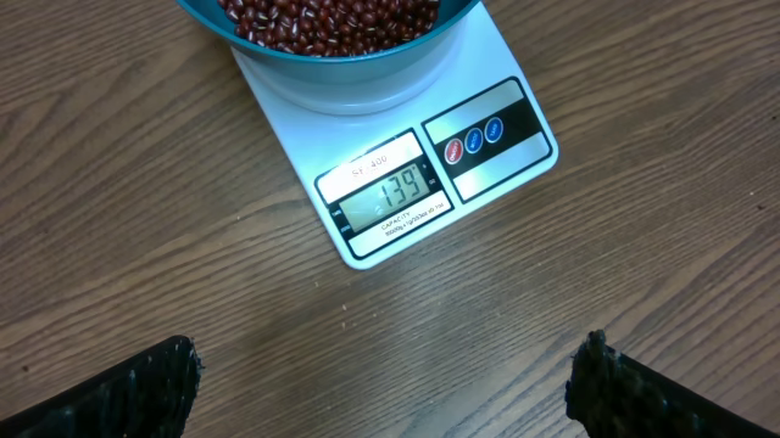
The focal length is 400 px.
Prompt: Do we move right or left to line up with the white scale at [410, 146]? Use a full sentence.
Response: In this image, the white scale at [410, 146] sits on the gripper's right.

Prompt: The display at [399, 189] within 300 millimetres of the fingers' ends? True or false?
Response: True

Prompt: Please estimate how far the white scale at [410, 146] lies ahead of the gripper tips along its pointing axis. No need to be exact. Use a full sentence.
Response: Moving straight along its axis, the tool tip reaches the level of the white scale at [410, 146] after 16 centimetres.

